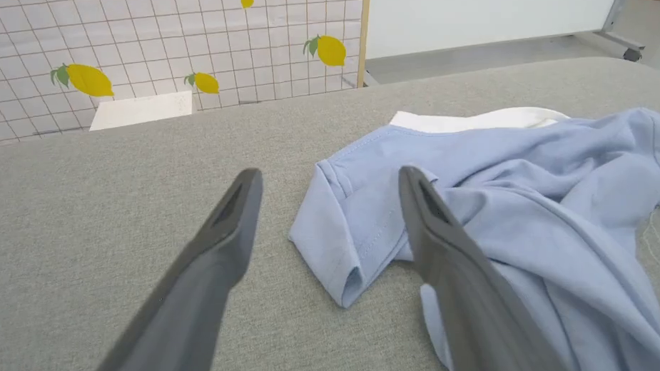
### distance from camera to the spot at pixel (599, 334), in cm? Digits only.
16.1

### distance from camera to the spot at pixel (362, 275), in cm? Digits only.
22.1

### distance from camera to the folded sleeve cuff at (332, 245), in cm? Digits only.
22.3

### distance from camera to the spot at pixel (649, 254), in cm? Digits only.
25.6

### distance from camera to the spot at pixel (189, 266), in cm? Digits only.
7.3

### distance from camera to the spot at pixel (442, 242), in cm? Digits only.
8.1

